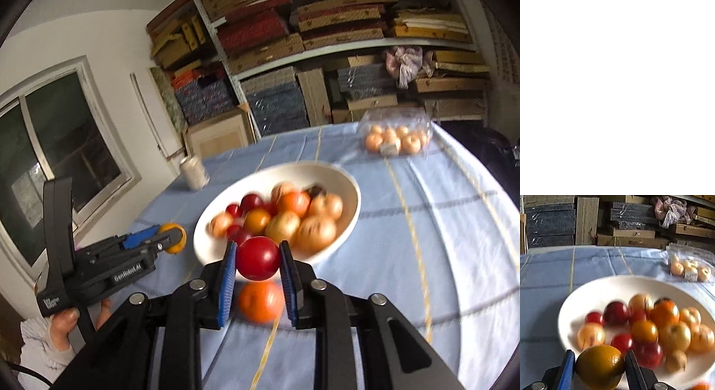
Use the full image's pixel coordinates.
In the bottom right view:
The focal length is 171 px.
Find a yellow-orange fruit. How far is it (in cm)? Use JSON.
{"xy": [600, 368], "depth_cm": 10.7}
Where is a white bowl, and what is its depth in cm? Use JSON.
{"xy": [572, 303], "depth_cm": 27.5}
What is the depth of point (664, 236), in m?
1.27
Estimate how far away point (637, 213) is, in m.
1.15
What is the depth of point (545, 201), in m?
1.03
